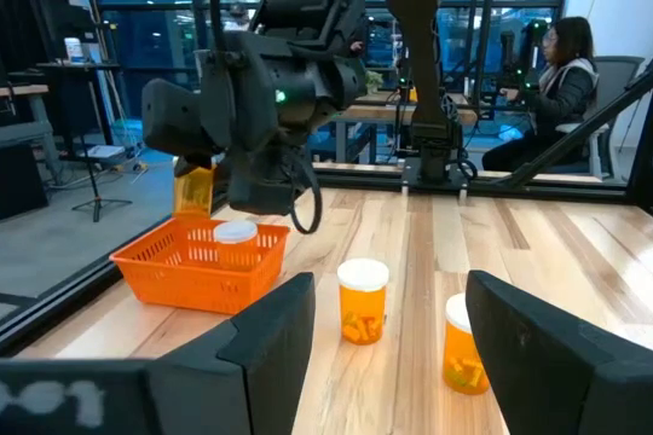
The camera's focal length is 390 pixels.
Operator: Figure out the distance from the fingertips to the round white cap @ (456, 302).
(A) 10 centimetres (B) 20 centimetres (C) 5 centimetres (D) 40 centimetres
Robot: (B)
Operator: For alignment with the orange basket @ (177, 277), would you move the gripper left or right?
(A) right (B) left
Robot: (B)
Operator: how far do I still have to push forward to be even with the orange basket
(A) 12 centimetres (B) 3 centimetres (C) 6 centimetres (D) 23 centimetres
Robot: (D)
